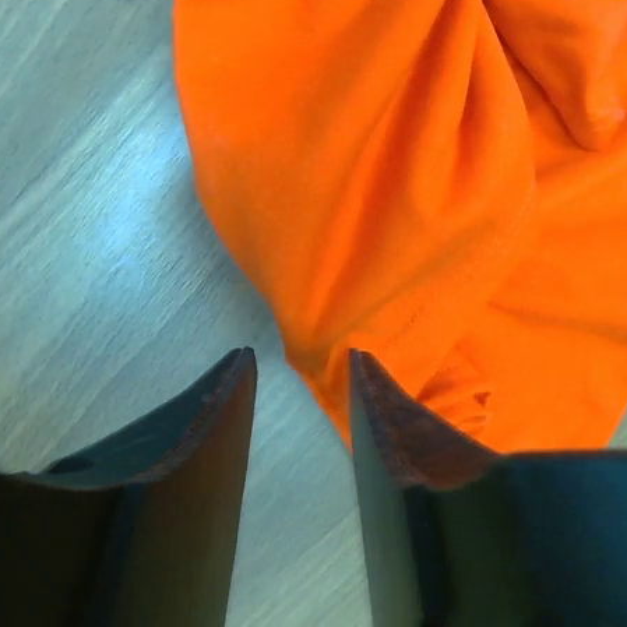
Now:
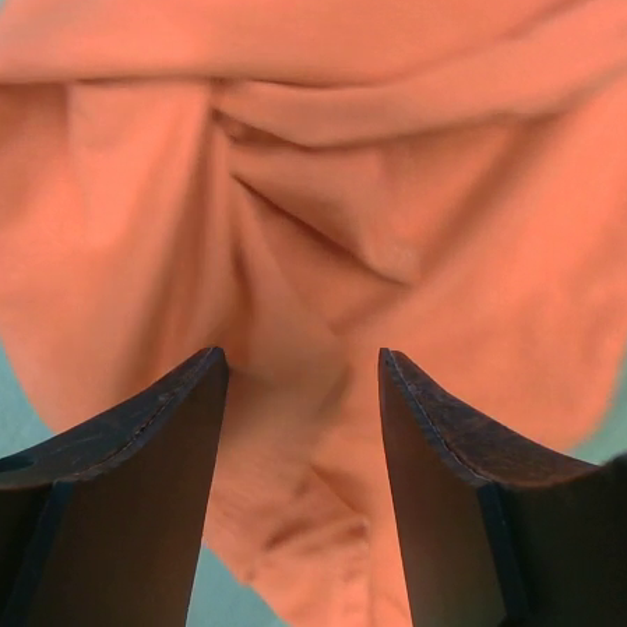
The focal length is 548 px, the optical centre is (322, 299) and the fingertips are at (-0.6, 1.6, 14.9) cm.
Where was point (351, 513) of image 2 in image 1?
[481, 380]
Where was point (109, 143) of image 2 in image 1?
out of view
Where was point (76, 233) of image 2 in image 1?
[294, 23]
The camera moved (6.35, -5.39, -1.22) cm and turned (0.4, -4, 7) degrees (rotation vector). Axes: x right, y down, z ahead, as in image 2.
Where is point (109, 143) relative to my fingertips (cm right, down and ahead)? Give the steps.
In image 1: out of view, so can't triangulate
Estimated depth: about 14.1 cm
Right of the camera = (x - centre x) * depth / focal length = (109 - 322) * 14.1 / 548 = -5.5 cm
Down from the camera = (y - centre y) * depth / focal length = (143 - 299) * 14.1 / 548 = -4.0 cm
Offset = (right, down, depth) - fingertips = (-5.5, -4.0, 14.1) - (-0.6, 1.6, 14.9) = (-4.9, -5.6, -0.8) cm
Between the fingers? no
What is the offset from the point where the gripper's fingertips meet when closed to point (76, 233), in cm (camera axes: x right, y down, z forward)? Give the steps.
In image 1: (294, 23)
Lens distortion: small
Without the rotation = (294, 23) rotated by (-0.4, 4, -7) degrees = (299, 32)
Shift in x = 299 - 76 = 223 px
Pixels from centre = 299 - 322 = -23 px
Depth = (focal length * move right - pixels from centre * move ahead) / shift = (548 * 6.35 - (-23) * (-1.22)) / 223 = (3479.8 - 28.06) / 223 = 3451.74 / 223 = 15.5 cm
Right of the camera = (x - centre x) * depth / focal length = (76 - 322) * 15.5 / 548 = -7.0 cm
Down from the camera = (y - centre y) * depth / focal length = (233 - 299) * 15.5 / 548 = -1.9 cm
Offset = (right, down, depth) - fingertips = (-7.0, -1.9, 15.5) - (-0.6, 1.6, 14.9) = (-6.4, -3.5, 0.6) cm
Between the fingers? no
